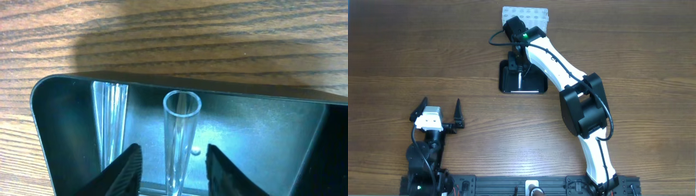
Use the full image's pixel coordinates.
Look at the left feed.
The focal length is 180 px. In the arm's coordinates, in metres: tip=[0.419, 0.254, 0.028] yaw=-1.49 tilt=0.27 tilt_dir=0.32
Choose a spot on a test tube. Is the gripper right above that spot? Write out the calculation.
Test tube: at (182, 122)
Where the gripper would land: (181, 122)
Gap right in the picture ≈ 0.000 m
Gap up in the picture ≈ 0.000 m
Picture right, in the arm's axes = (cos(yaw), sin(yaw)) = (cos(-1.49), sin(-1.49)) = (0.081, -0.997)
Picture up, in the arm's axes = (-sin(yaw), cos(yaw)) = (0.997, 0.081)
Move = gap right × picture right + gap up × picture up = 0.000 × (0.081, -0.997) + 0.000 × (0.997, 0.081) = (0.000, 0.000) m
Target = tip + move = (0.419, 0.254) + (0.000, 0.000) = (0.419, 0.254) m
Length of the move = √(0.000² + 0.000²) = 0.000 m
Lined up (within 0.02 m)? 0.000 < 0.02, so yes
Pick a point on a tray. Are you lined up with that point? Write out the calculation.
Tray: at (55, 125)
Where the gripper would land: (181, 122)
Gap right in the picture ≈ -0.075 m
Gap up in the picture ≈ 0.011 m
Picture right, in the arm's axes = (cos(yaw), sin(yaw)) = (cos(-1.49), sin(-1.49)) = (0.081, -0.997)
Picture up, in the arm's axes = (-sin(yaw), cos(yaw)) = (0.997, 0.081)
Move = gap right × picture right + gap up × picture up = -0.075 × (0.081, -0.997) + 0.011 × (0.997, 0.081) = (0.005, 0.076) m
Target = tip + move = (0.419, 0.254) + (0.005, 0.076) = (0.424, 0.330) m
Length of the move = √(0.005² + 0.076²) = 0.076 m
Lined up (within 0.02 m)? 0.076 ≥ 0.02, so no
